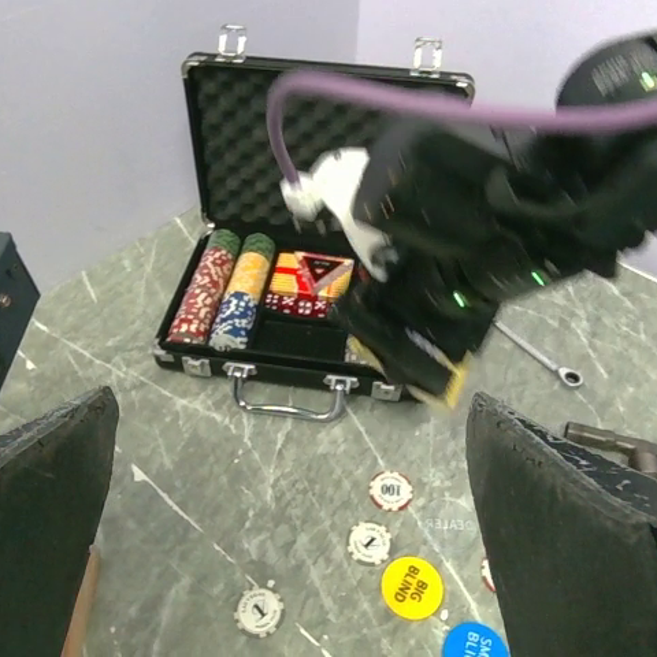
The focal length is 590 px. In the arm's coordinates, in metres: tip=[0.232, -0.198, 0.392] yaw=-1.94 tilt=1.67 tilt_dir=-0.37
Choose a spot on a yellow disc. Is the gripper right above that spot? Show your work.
Yellow disc: pixel (411, 581)
Spot straight below the gripper: below the image
Gap right in the image ≈ 0.086 m
Gap up in the image ≈ 0.107 m
Image right, in the arm's axes = (cos(yaw), sin(yaw)) = (cos(-1.94), sin(-1.94)) = (-0.361, -0.933)
Image up, in the arm's axes = (-sin(yaw), cos(yaw)) = (0.933, -0.361)
Move = gap right × image right + gap up × image up = 0.086 × (-0.361, -0.933) + 0.107 × (0.933, -0.361) = (0.069, -0.119) m
Target = tip + move = (0.232, -0.198) + (0.069, -0.119) = (0.301, -0.317) m
Distance to move = √(0.069² + (-0.119)²) = 0.138 m
Lined up (within 0.02 m)? 0.138 ≥ 0.02, so no
